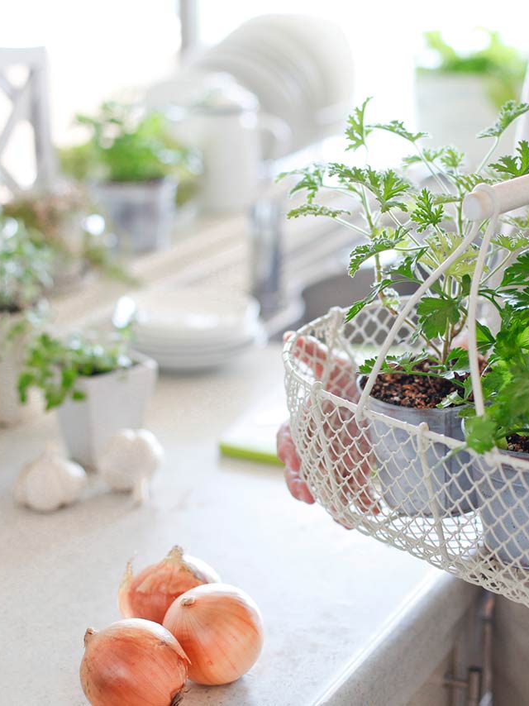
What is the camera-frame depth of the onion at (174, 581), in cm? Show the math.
Opposite edges: (123, 617), (202, 560)
Actual size parallel to the image plane ~ 8.2 cm
Size in pixels = sqrt((202 - 123)**2 + (617 - 560)**2) = 97 px
Focal length ~ 1040 px
Distance from the camera = focal length * actual size / size in pixels = 1040 * 8.2 / 97 = 87.9 cm
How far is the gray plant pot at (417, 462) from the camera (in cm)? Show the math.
Opposite edges: (422, 409), (422, 516)
Actual size parallel to the image plane ~ 7.6 cm
Size in pixels = 516 - 409 = 107 px
Distance from the camera = focal length * actual size / size in pixels = 1040 * 7.6 / 107 = 73.9 cm
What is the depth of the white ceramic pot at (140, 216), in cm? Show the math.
Opposite edges: (94, 198), (175, 198)
Actual size parallel to the image plane ~ 14.0 cm
Size in pixels = 175 - 94 = 81 px
Distance from the camera = focal length * actual size / size in pixels = 1040 * 14.0 / 81 = 179.8 cm
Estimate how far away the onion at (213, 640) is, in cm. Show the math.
Opposite edges: (212, 583), (212, 686)
Actual size parallel to the image plane ~ 8.0 cm
Size in pixels = 686 - 583 = 103 px
Distance from the camera = focal length * actual size / size in pixels = 1040 * 8.0 / 103 = 80.8 cm
